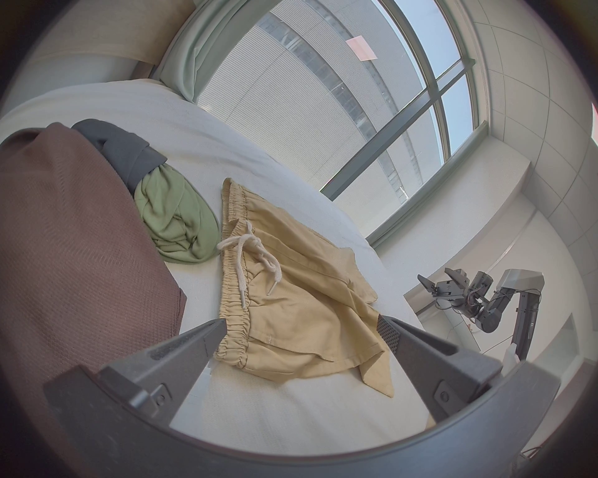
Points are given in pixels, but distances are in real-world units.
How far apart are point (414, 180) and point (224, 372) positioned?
89.93 inches

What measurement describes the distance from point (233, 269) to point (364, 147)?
153.7 centimetres

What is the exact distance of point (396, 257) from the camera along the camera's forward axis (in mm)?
1835

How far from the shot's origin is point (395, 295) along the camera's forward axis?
77.3 cm

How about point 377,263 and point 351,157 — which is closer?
point 377,263

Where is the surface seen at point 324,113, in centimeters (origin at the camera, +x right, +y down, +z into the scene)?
(19.2, -93.8, 98.8)

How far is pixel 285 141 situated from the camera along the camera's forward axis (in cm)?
106.9

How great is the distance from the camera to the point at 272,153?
1105 millimetres

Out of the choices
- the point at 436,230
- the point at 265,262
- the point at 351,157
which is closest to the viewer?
the point at 265,262

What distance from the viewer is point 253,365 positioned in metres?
0.118

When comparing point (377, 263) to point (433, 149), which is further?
point (433, 149)

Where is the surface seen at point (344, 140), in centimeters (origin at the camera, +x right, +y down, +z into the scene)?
(38.0, -83.3, 119.0)

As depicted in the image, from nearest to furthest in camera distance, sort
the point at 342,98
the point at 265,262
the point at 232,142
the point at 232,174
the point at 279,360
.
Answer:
the point at 279,360, the point at 265,262, the point at 232,174, the point at 232,142, the point at 342,98

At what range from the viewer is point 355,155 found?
4.287 feet

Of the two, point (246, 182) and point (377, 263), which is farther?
point (377, 263)

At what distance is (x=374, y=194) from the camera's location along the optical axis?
1.597m

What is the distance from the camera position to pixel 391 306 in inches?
22.83

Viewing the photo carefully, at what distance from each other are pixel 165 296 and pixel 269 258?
0.436ft

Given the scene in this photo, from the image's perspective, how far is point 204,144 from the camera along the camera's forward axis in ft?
1.177

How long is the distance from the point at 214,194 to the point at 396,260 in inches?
83.08

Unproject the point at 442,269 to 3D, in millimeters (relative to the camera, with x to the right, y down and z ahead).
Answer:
(1761, 359, 1536)

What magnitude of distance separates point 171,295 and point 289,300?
5.06 inches

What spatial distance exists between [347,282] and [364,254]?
0.645 m
